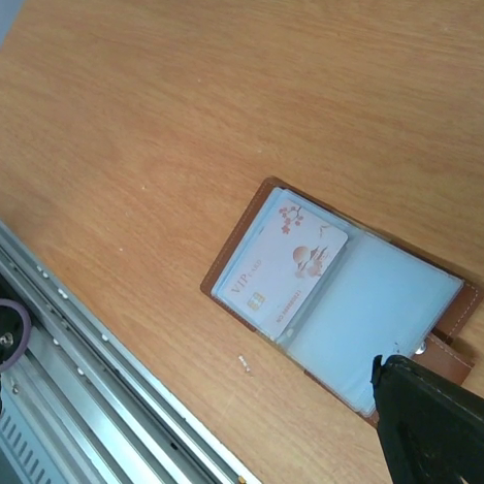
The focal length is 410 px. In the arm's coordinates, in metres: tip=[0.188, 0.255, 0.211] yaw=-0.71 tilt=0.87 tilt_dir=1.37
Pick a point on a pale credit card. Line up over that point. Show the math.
Pale credit card: pixel (281, 266)
Spot straight below the gripper: (337, 361)
Error right in the picture ≈ -0.033 m
Error up in the picture ≈ 0.064 m
Picture right, in the arm's axes = (cos(yaw), sin(yaw)) = (cos(-0.71), sin(-0.71)) = (0.758, -0.652)
Picture up, in the arm's axes = (-sin(yaw), cos(yaw)) = (0.652, 0.758)
Move = error right × picture right + error up × picture up = -0.033 × (0.758, -0.652) + 0.064 × (0.652, 0.758) = (0.017, 0.070) m
Target = tip + move = (0.188, 0.255) + (0.017, 0.070) = (0.205, 0.325) m
Length of the move = √(0.017² + 0.070²) = 0.072 m
Lined up to begin with (within 0.02 m)? 0.072 ≥ 0.02, so no
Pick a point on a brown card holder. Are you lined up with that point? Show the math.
Brown card holder: pixel (439, 357)
Spot straight below the gripper: (337, 361)
Error right in the picture ≈ 0.054 m
Error up in the picture ≈ 0.003 m
Picture right, in the arm's axes = (cos(yaw), sin(yaw)) = (cos(-0.71), sin(-0.71)) = (0.758, -0.652)
Picture up, in the arm's axes = (-sin(yaw), cos(yaw)) = (0.652, 0.758)
Move = error right × picture right + error up × picture up = 0.054 × (0.758, -0.652) + 0.003 × (0.652, 0.758) = (0.043, -0.033) m
Target = tip + move = (0.188, 0.255) + (0.043, -0.033) = (0.231, 0.222) m
Length of the move = √(0.043² + (-0.033)²) = 0.054 m
Lined up (within 0.02 m)? 0.054 ≥ 0.02, so no
